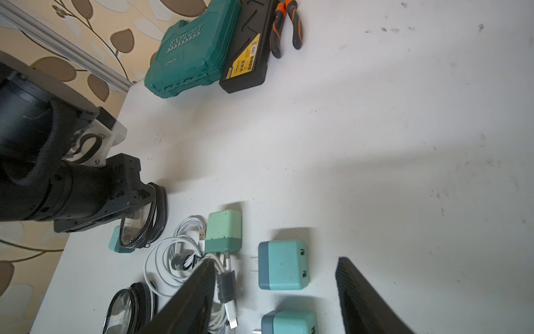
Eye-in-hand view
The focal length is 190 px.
> open gripper how much for the teal adapter @ (x=282, y=255)?
A) 2.0 inches
B) 4.3 inches
A
> So how far away from us is the teal adapter @ (x=282, y=255) in this picture?
A) 7.2 inches
B) 4.6 inches
C) 11.3 inches
D) 17.8 inches
A
